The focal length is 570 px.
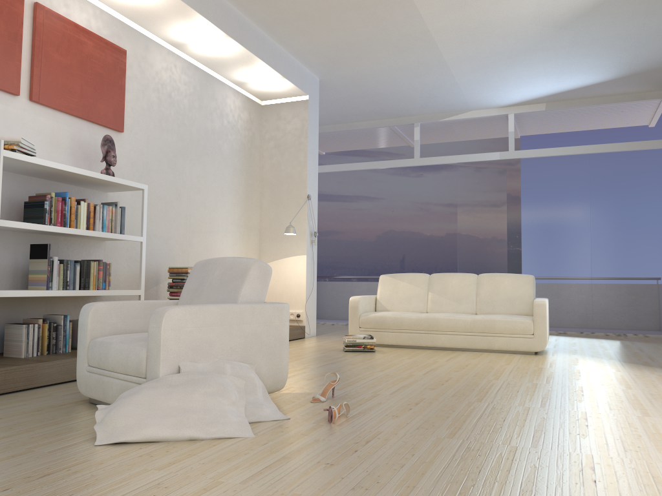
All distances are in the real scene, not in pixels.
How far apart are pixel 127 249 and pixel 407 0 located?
3.73m

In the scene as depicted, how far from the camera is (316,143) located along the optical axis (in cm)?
791

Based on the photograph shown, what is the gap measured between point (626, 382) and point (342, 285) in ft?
24.1

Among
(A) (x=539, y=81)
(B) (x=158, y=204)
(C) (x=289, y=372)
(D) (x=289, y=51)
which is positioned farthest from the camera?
(A) (x=539, y=81)

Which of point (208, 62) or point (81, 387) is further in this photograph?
point (208, 62)

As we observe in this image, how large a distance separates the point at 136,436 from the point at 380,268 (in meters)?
12.4

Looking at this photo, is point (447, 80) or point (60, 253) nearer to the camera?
point (60, 253)

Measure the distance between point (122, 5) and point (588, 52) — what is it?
538 centimetres

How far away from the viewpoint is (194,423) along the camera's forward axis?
8.34ft

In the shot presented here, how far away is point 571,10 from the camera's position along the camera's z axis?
597 centimetres

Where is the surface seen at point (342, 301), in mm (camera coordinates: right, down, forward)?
(235, 1047, 11254)

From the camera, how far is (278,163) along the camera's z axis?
25.6 feet

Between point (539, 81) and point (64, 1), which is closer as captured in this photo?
point (64, 1)

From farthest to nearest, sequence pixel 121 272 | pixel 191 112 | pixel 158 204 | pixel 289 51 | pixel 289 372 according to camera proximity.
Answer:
pixel 289 51 → pixel 191 112 → pixel 158 204 → pixel 121 272 → pixel 289 372

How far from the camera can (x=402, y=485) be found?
197 centimetres

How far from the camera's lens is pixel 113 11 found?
5.35 m

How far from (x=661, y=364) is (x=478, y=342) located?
1688 millimetres

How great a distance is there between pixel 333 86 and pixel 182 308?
6142mm

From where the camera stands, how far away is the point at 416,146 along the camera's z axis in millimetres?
9733

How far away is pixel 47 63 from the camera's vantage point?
4.62 metres

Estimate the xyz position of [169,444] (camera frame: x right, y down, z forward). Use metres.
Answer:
(-0.69, 0.84, 2.44)

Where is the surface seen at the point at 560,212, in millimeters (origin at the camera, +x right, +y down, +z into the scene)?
(3526, -552, 8821)

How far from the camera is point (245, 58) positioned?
6462mm
